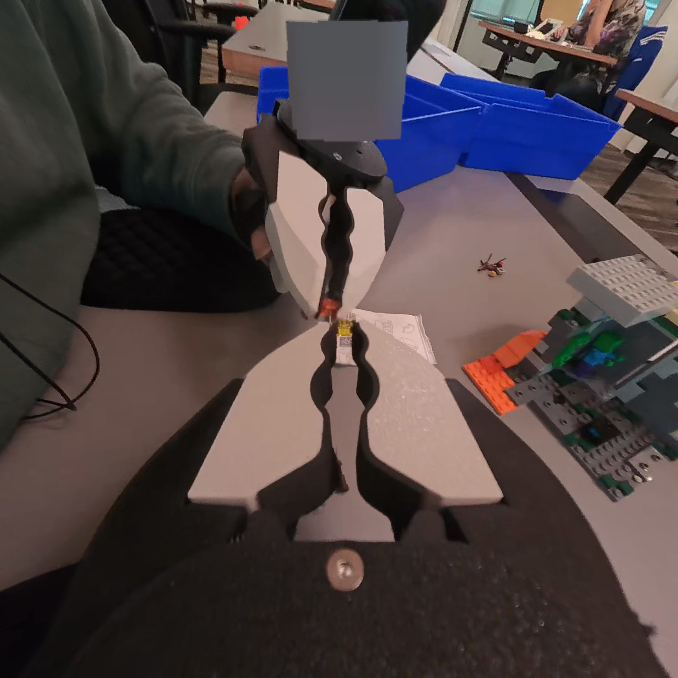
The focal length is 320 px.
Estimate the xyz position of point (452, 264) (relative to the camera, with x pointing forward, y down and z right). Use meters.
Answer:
(0.375, -0.088, 0.135)

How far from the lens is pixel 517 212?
506 mm

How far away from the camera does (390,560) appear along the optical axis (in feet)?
0.162

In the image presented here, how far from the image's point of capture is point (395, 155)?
0.408 metres

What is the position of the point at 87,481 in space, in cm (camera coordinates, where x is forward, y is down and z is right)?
(17.2, 7.8, -13.6)

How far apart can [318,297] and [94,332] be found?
19.8cm

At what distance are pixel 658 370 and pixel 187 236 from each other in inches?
16.00

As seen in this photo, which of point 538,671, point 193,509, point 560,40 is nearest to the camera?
point 538,671

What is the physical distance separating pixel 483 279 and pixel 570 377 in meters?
0.142

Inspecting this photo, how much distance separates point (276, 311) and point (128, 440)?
0.142m

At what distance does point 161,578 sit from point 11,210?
0.243 metres

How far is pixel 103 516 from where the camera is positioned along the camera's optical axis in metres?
0.163

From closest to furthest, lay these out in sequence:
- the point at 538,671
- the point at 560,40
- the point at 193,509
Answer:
1. the point at 538,671
2. the point at 193,509
3. the point at 560,40

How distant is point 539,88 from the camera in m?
2.974

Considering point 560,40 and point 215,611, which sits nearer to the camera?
point 215,611

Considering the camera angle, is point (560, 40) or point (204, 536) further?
point (560, 40)

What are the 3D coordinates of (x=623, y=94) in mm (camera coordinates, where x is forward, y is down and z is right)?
(1697, -1303, 1519)

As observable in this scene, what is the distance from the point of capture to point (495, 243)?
42.6cm

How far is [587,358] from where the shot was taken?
0.257m

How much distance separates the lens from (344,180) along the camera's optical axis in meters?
0.193

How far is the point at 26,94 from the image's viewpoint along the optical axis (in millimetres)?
203

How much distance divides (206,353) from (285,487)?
0.195m
